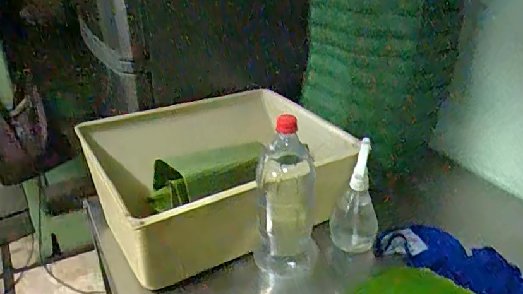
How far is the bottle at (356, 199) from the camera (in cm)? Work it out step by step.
Edges: (361, 140), (371, 248)
True span ≈ 19.9 cm
Apparent span = √((371 − 361)² + (248 − 140)²) = 108 px
Focal length ≈ 440 px
Depth = focal length × true span / apparent span = 440 × 19.9 / 108 = 81.1 cm
